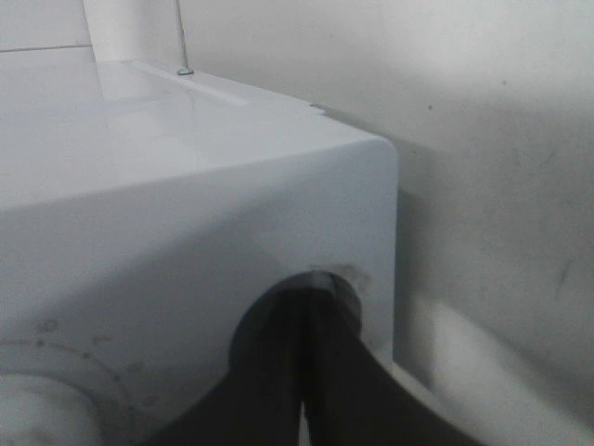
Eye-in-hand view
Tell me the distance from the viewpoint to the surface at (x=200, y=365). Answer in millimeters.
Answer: Roughly 97 millimeters.
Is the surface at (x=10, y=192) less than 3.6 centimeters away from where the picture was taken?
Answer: No.
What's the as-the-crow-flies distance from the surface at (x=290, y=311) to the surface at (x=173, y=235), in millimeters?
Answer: Roughly 32 millimeters.
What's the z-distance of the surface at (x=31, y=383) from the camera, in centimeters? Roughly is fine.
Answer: Roughly 8 centimeters.
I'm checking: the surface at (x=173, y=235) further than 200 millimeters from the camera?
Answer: No.
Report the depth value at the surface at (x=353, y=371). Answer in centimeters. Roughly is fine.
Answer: Roughly 8 centimeters.
